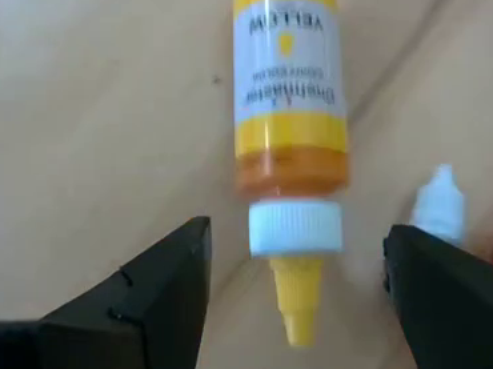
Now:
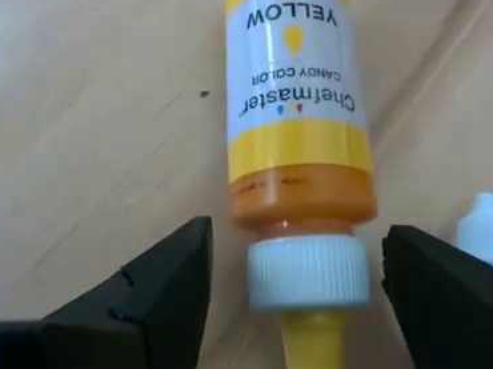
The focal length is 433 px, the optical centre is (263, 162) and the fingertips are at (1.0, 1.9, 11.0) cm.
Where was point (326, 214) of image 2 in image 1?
[309, 184]
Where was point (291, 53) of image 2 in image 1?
[283, 56]
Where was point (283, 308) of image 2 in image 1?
[276, 254]
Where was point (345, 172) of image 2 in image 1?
[324, 152]
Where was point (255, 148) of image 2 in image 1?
[254, 132]
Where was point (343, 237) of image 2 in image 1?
[322, 202]
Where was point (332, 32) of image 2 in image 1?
[318, 36]
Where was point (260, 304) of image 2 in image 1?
[259, 251]
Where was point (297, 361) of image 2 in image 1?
[285, 290]
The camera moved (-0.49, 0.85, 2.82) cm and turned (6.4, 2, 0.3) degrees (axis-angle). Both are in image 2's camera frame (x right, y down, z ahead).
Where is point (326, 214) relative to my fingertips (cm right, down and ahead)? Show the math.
Same point in image 1: (309, 184)
Lens distortion: small
With the camera's turn undone = (309, 184) rotated by (-6.4, -2, -0.3) degrees = (294, 233)
Parallax in x = 294 - 326 = -32 px
Pixels from centre = 294 - 263 = 31 px
Depth = (focal length * move right - pixels from centre * move ahead) / parallax = (433 * (-0.49) - 31 * 2.82) / (-32) = (-212.17 - 87.42) / (-32) = -299.59 / (-32) = 9.4 cm
Right of the camera = (x - centre x) * depth / focal length = (326 - 263) * 9.4 / 433 = 1.4 cm
Down from the camera = (y - centre y) * depth / focal length = (214 - 162) * 9.4 / 433 = 1.1 cm
From the fingertips = (right, down, depth) - fingertips = (1.4, 1.1, 9.4) - (1.0, 1.9, 11.0) = (0.4, -0.8, -1.6) cm
If I closed now, would that point be between the fingertips? maybe
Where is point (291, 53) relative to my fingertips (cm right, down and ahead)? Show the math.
Same point in image 1: (283, 56)
Lens distortion: small
With the camera's turn undone = (283, 56) rotated by (-6.4, -2, -0.3) degrees = (267, 106)
Parallax in y = 106 - 53 = 53 px
Pixels from centre = 106 - 162 = -56 px
Depth = (focal length * move down - pixels from centre * move ahead) / parallax = (433 * 0.85 - (-56) * 2.82) / 53 = (368.05 - (-157.92)) / 53 = 525.97 / 53 = 9.9 cm
Right of the camera = (x - centre x) * depth / focal length = (291 - 263) * 9.9 / 433 = 0.6 cm
Down from the camera = (y - centre y) * depth / focal length = (53 - 162) * 9.9 / 433 = -2.5 cm
From the fingertips = (right, down, depth) - fingertips = (0.6, -2.5, 9.9) - (1.0, 1.9, 11.0) = (-0.4, -4.4, -1.1) cm
If I closed now, would that point be between the fingertips? no
